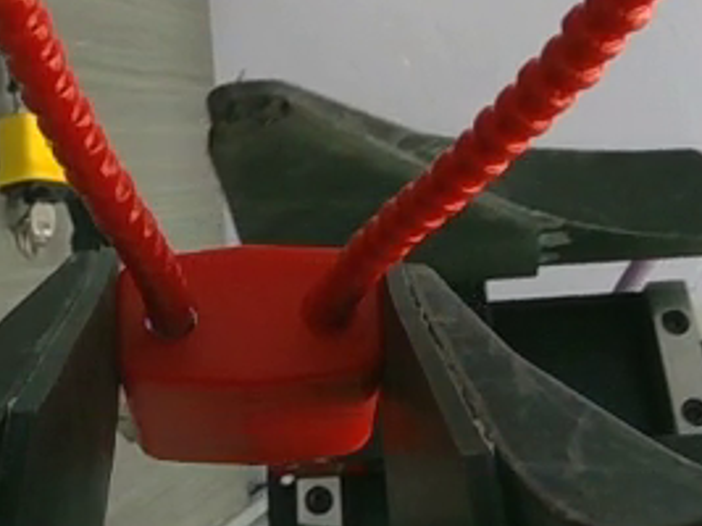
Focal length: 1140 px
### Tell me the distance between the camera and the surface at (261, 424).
13.9 cm.

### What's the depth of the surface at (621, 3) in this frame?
9.2 cm.

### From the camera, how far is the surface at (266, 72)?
83.9 cm.

